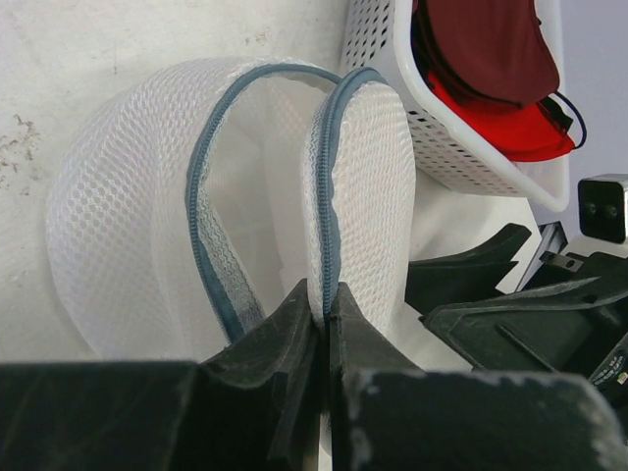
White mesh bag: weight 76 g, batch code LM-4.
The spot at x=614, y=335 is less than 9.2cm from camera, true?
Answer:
no
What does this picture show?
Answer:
It shows black robot grippers at an open white mesh bag, with a basket of red items nearby.
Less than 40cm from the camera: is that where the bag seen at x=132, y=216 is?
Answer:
yes
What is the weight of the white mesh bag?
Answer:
76 g
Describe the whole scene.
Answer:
A white mesh bag with a blue-grey zipper lies open on a pale surface, with one edge at the tips of a black gripper. Another black gripper reaches in from the right. Behind them is a white basket holding red and dark red items.
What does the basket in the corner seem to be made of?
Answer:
White plastic
